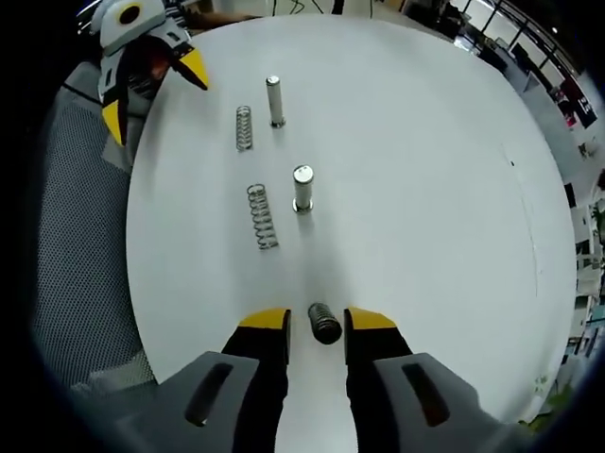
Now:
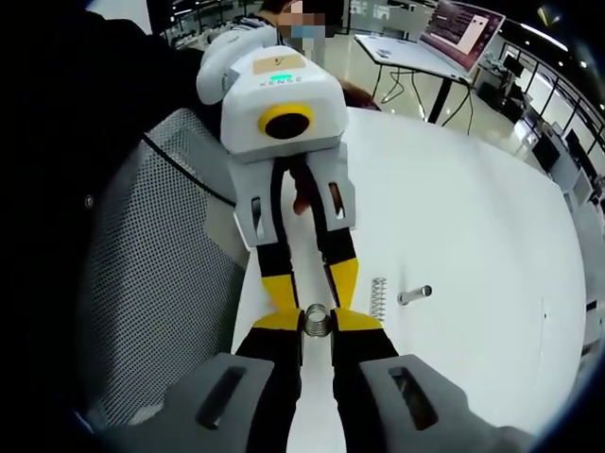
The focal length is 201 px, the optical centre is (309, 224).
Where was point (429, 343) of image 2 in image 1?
[329, 165]
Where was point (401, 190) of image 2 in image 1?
[273, 55]
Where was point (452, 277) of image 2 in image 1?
[343, 102]
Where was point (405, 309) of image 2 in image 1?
[281, 133]
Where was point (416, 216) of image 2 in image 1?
[289, 67]
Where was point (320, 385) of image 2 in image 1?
[198, 241]
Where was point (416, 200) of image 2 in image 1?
[290, 58]
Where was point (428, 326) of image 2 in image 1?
[320, 145]
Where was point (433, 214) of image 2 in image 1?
[310, 63]
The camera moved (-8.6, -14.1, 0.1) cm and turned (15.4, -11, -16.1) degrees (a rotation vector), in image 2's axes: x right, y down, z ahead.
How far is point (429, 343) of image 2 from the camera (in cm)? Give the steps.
Same point in image 1: (329, 165)
Lens distortion: too large to triangulate
Depth by eye: about 18.0 cm
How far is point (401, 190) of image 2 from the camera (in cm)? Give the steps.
Same point in image 1: (273, 55)
Lens distortion: too large to triangulate
Depth by eye: about 29.2 cm
